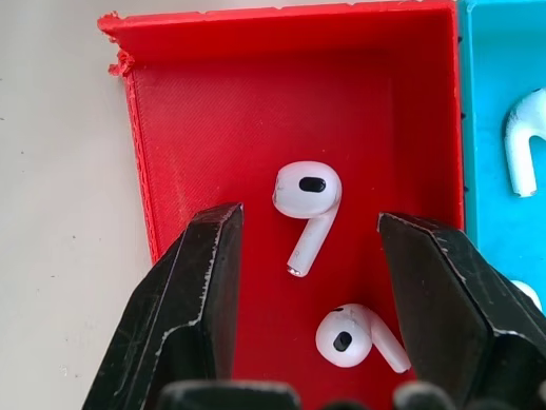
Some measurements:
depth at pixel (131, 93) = 4 in
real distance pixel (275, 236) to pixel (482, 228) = 2 in
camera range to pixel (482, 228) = 5 in
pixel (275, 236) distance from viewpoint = 4 in
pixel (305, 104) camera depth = 4 in
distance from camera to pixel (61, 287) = 4 in
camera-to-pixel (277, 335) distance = 5 in
